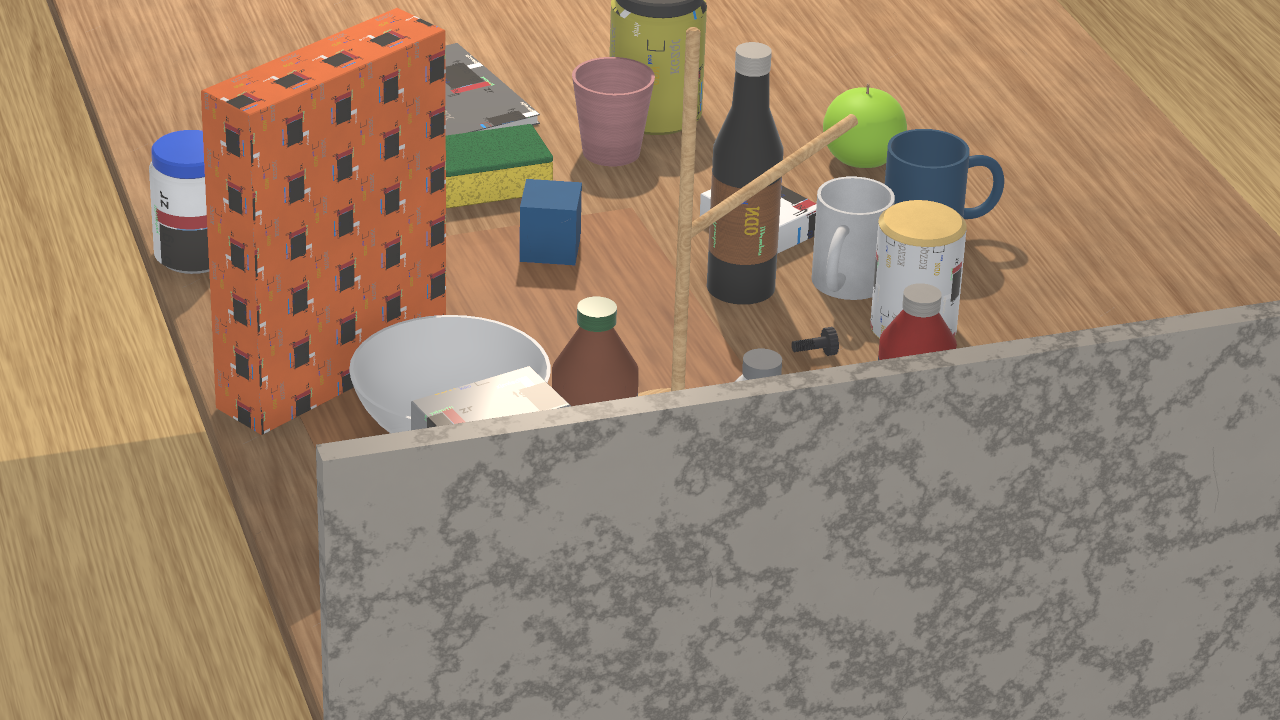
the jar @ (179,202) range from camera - 2.80 metres.
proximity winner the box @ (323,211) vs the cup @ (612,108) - The box.
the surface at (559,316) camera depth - 2.80 metres.
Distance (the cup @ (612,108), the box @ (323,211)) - 0.48 metres.
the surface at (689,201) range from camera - 2.52 metres.
